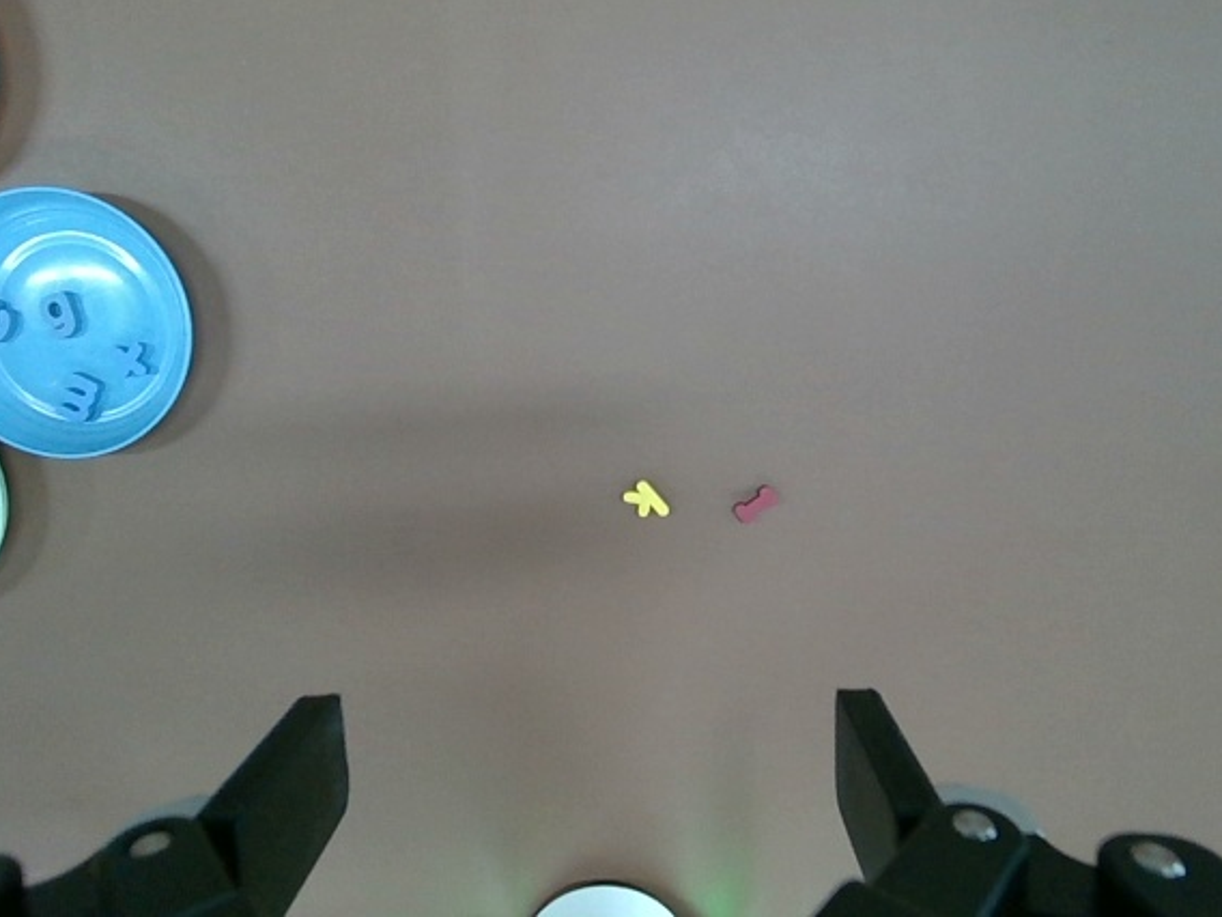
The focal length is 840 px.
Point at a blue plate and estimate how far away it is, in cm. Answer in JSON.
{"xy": [69, 302], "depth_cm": 61.8}
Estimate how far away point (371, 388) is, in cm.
63.7
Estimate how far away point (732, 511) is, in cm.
65.3
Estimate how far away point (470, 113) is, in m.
0.602
